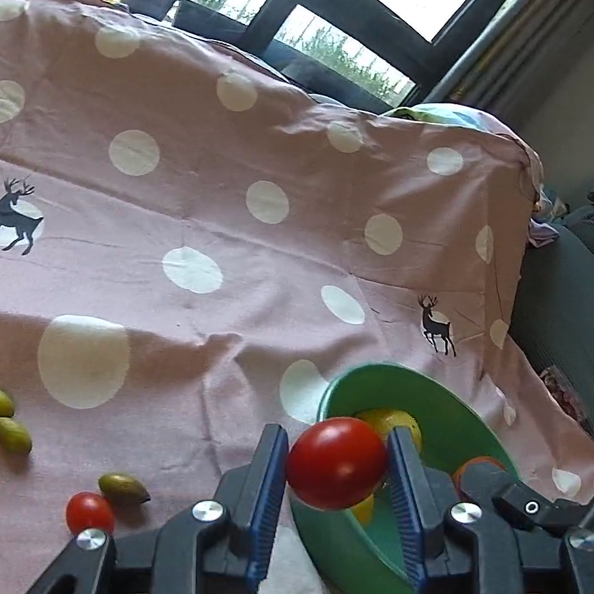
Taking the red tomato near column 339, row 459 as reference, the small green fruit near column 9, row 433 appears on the left side in the photo.
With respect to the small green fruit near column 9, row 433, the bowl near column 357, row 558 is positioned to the right in the frame.
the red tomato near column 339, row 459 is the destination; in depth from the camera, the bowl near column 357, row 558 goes closer
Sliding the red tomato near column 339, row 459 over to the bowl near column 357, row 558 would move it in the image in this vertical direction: down.
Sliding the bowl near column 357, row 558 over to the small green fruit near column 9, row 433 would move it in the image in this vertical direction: up.
